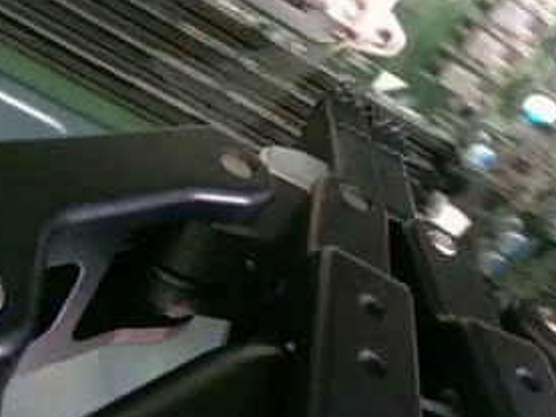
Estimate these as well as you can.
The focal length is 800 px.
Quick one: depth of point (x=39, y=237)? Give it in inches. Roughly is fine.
3 inches
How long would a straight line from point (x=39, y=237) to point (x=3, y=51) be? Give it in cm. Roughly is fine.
14 centimetres
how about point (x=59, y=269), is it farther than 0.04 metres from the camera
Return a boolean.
true
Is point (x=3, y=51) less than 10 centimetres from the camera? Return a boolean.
false
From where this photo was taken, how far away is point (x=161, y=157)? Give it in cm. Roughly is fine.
11 centimetres
